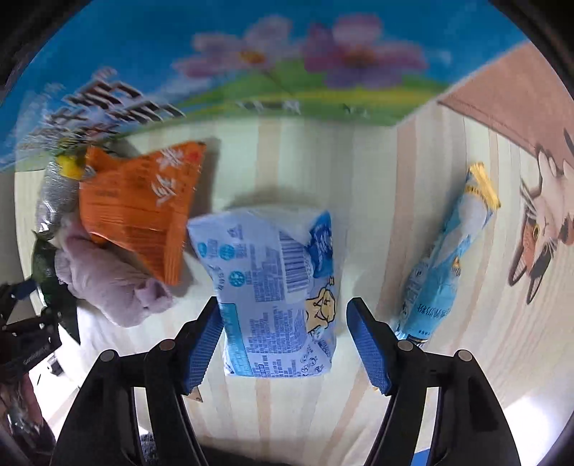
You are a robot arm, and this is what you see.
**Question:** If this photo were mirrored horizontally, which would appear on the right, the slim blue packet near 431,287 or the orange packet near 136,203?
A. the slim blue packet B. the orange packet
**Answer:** B.

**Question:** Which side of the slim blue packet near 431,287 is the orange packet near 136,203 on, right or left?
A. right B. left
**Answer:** B.

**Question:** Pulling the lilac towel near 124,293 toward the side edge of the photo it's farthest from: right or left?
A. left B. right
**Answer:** B.

